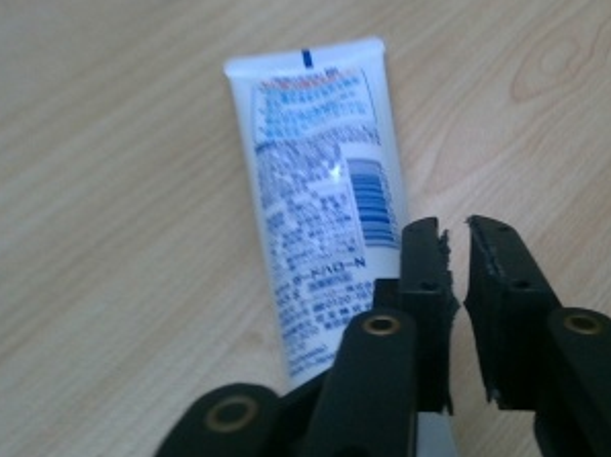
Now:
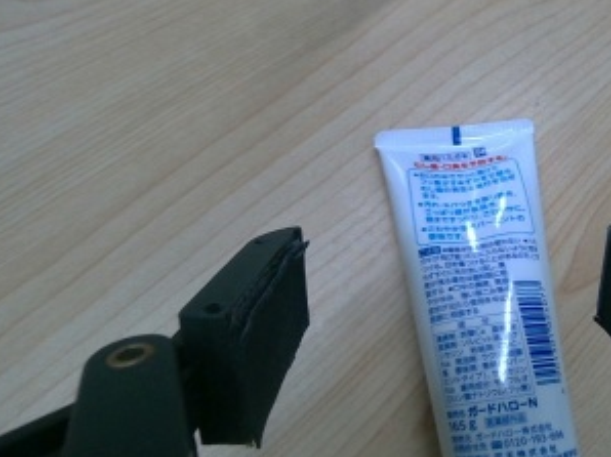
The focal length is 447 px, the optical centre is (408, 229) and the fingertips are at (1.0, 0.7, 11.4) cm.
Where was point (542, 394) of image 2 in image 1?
[371, 255]
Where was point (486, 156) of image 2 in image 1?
[338, 74]
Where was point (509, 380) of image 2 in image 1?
[335, 244]
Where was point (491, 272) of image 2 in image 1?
[325, 155]
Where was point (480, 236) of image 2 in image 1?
[319, 129]
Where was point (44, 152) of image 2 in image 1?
out of view
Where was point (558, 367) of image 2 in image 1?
[397, 236]
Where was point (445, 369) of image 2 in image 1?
[274, 248]
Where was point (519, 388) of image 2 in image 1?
[346, 250]
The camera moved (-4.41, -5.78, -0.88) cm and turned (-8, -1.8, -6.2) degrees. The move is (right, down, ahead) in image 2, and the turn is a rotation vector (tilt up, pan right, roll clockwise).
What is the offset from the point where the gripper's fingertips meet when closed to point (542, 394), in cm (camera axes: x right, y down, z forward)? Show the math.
In image 1: (371, 255)
Lens distortion: small
Without the rotation = (371, 255) rotated by (8, 1.8, 6.2) degrees = (386, 189)
Shift in y = 189 - 394 = -205 px
Pixels from centre = 189 - 229 = -40 px
Depth = (focal length * move down - pixels from centre * move ahead) / shift = (447 * (-5.78) - (-40) * (-0.88)) / (-205) = (-2583.66 - 35.2) / (-205) = -2618.86 / (-205) = 12.8 cm
Right of the camera = (x - centre x) * depth / focal length = (542 - 408) * 12.8 / 447 = 3.8 cm
Down from the camera = (y - centre y) * depth / focal length = (394 - 229) * 12.8 / 447 = 4.7 cm
From the fingertips = (right, down, depth) - fingertips = (3.8, 4.7, 12.8) - (1.0, 0.7, 11.4) = (2.8, 4.0, 1.4) cm
If I closed now, would that point be between the fingertips? no
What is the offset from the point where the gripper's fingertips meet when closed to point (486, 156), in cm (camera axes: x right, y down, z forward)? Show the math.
In image 1: (338, 74)
Lens distortion: small
Without the rotation = (338, 74) rotated by (8, 1.8, 6.2) degrees = (370, -6)
Shift in y = -6 - 156 = -162 px
Pixels from centre = -6 - 229 = -235 px
Depth = (focal length * move down - pixels from centre * move ahead) / shift = (447 * (-5.78) - (-235) * (-0.88)) / (-162) = (-2583.66 - 206.8) / (-162) = -2790.46 / (-162) = 17.2 cm
Right of the camera = (x - centre x) * depth / focal length = (486 - 408) * 17.2 / 447 = 3.0 cm
Down from the camera = (y - centre y) * depth / focal length = (156 - 229) * 17.2 / 447 = -2.8 cm
From the fingertips = (right, down, depth) - fingertips = (3.0, -2.8, 17.2) - (1.0, 0.7, 11.4) = (2.0, -3.5, 5.8) cm
If I closed now, would that point be between the fingertips? no
